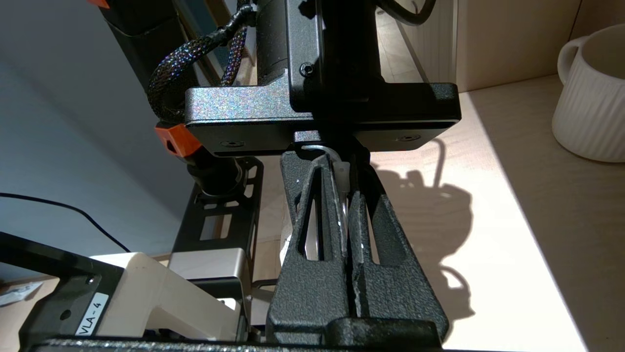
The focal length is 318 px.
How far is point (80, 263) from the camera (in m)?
0.271
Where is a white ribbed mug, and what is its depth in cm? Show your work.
Position in the image: (591, 97)
Endpoints: (587, 35), (587, 158)
Apparent size = 158 - 35 = 123 px
Physical size ≈ 11.7 cm
Distance from the camera = focal length × physical size / apparent size = 318 × 11.7 / 123 = 30.2 cm
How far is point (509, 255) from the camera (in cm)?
28.0
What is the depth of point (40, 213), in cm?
99.4
